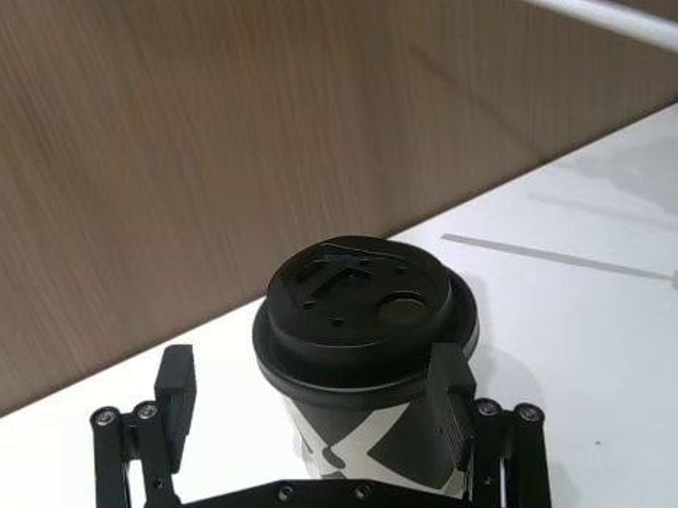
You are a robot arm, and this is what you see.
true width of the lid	8.5 centimeters.
